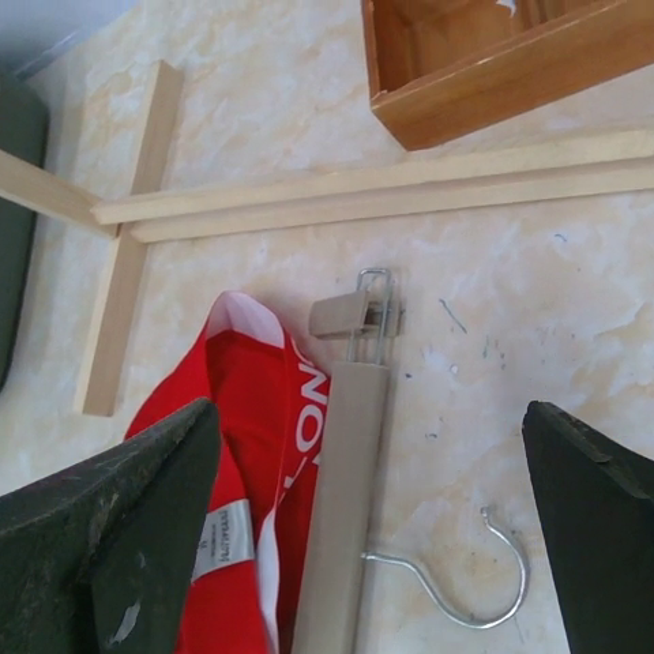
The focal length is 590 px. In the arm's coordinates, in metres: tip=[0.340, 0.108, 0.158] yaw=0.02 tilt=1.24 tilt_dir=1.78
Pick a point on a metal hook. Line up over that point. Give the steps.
Metal hook: at (458, 619)
Going straight down, the gripper lands at: (533, 464)
Error right in the picture ≈ -0.040 m
Error up in the picture ≈ -0.068 m
Picture right, in the arm's axes = (cos(yaw), sin(yaw)) = (cos(0.02), sin(0.02)) = (1.000, 0.020)
Picture up, in the arm's axes = (-sin(yaw), cos(yaw)) = (-0.020, 1.000)
Move = error right · picture right + error up · picture up = -0.040 · (1.000, 0.020) + (-0.068) · (-0.020, 1.000) = (-0.039, -0.069) m
Target = tip + move = (0.340, 0.108) + (-0.039, -0.069) = (0.301, 0.039) m
Length of the move = √((-0.039)² + (-0.069)²) = 0.079 m
Lined up before the move (within 0.02 m)? 0.079 ≥ 0.02, so no
